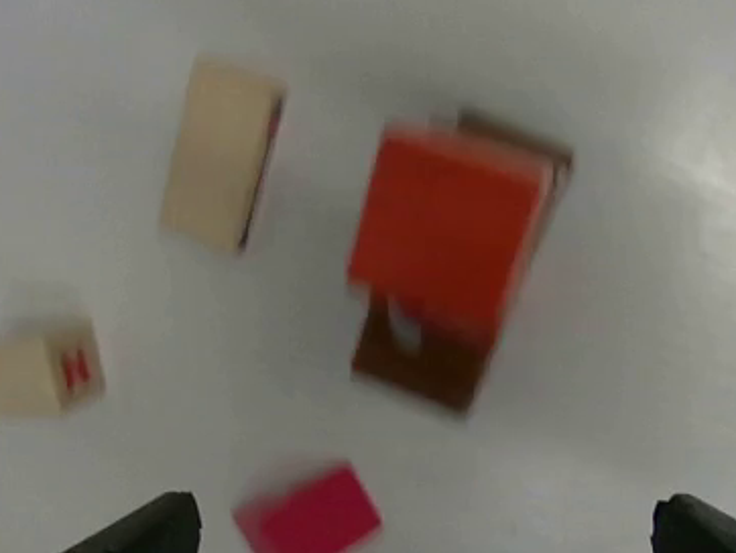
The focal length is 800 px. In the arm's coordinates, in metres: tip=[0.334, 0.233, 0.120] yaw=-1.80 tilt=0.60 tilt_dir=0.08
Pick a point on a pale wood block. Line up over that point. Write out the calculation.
Pale wood block: at (232, 106)
Where the gripper would land: (508, 340)
Error right in the image ≈ -0.091 m
Error up in the image ≈ 0.078 m
Image right, in the arm's axes = (cos(yaw), sin(yaw)) = (cos(-1.80), sin(-1.80)) = (-0.227, -0.974)
Image up, in the arm's axes = (-sin(yaw), cos(yaw)) = (0.974, -0.227)
Move = error right * image right + error up * image up = -0.091 * (-0.227, -0.974) + 0.078 * (0.974, -0.227) = (0.097, 0.071) m
Target = tip + move = (0.334, 0.233) + (0.097, 0.071) = (0.431, 0.304) m
Distance to move = sqrt(0.097^2 + 0.071^2) = 0.120 m
Lined up before the move (within 0.02 m)? 0.120 >= 0.02, so no
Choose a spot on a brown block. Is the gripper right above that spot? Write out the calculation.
Brown block: at (440, 366)
Where the gripper would land: (508, 340)
Error right in the image ≈ -0.004 m
Error up in the image ≈ 0.018 m (as if seen from straight overhead; perspective puts the point's pixel below the landing spot)
Image right, in the arm's axes = (cos(yaw), sin(yaw)) = (cos(-1.80), sin(-1.80)) = (-0.227, -0.974)
Image up, in the arm's axes = (-sin(yaw), cos(yaw)) = (0.974, -0.227)
Move = error right * image right + error up * image up = -0.004 * (-0.227, -0.974) + 0.018 * (0.974, -0.227) = (0.018, 0.000) m
Target = tip + move = (0.334, 0.233) + (0.018, 0.000) = (0.352, 0.233) m
Distance to move = sqrt(0.018^2 + 0.000^2) = 0.018 m
Lined up (within 0.02 m)? 0.018 < 0.02, so yes
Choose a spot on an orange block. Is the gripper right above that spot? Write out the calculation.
Orange block: at (454, 200)
Where the gripper would land: (508, 340)
Error right in the image ≈ 0.005 m (as if seen from straight overhead; perspective puts the point's pixel left of the landing spot)
Error up in the image ≈ 0.056 m
Image right, in the arm's axes = (cos(yaw), sin(yaw)) = (cos(-1.80), sin(-1.80)) = (-0.227, -0.974)
Image up, in the arm's axes = (-sin(yaw), cos(yaw)) = (0.974, -0.227)
Move = error right * image right + error up * image up = 0.005 * (-0.227, -0.974) + 0.056 * (0.974, -0.227) = (0.053, -0.018) m
Target = tip + move = (0.334, 0.233) + (0.053, -0.018) = (0.387, 0.215) m
Distance to move = sqrt(0.053^2 + (-0.018)^2) = 0.056 m
Lined up (within 0.02 m)? 0.056 >= 0.02, so no
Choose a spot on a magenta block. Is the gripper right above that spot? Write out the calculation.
Magenta block: at (299, 529)
Where the gripper would land: (508, 340)
Error right in the image ≈ -0.073 m
Error up in the image ≈ -0.068 m
Image right, in the arm's axes = (cos(yaw), sin(yaw)) = (cos(-1.80), sin(-1.80)) = (-0.227, -0.974)
Image up, in the arm's axes = (-sin(yaw), cos(yaw)) = (0.974, -0.227)
Move = error right * image right + error up * image up = -0.073 * (-0.227, -0.974) + (-0.068) * (0.974, -0.227) = (-0.050, 0.087) m
Target = tip + move = (0.334, 0.233) + (-0.050, 0.087) = (0.284, 0.320) m
Distance to move = sqrt((-0.050)^2 + 0.087^2) = 0.100 m
Lined up (within 0.02 m)? 0.100 >= 0.02, so no
